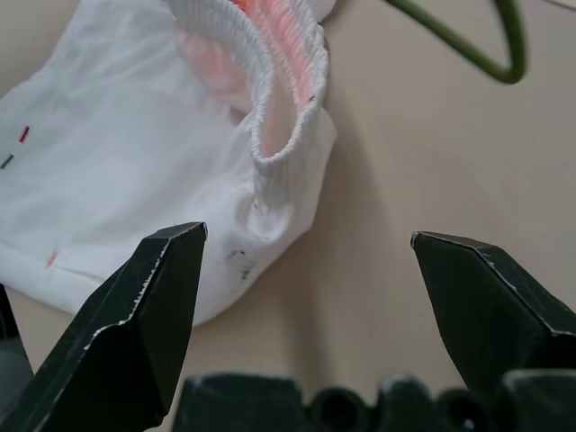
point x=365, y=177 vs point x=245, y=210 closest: point x=245, y=210
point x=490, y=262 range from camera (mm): 70
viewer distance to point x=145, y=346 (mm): 59
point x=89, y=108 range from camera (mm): 281
